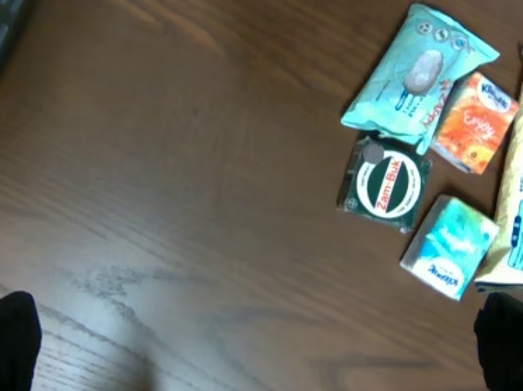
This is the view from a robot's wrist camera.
Prompt: Would the small orange packet at (483, 110) get closer to the centre if the camera's view shifted left?
Response: no

Prompt: The small orange packet at (483, 110) would fall on which page of a book spread, left or right, if the image is printed mirrored?
Response: left

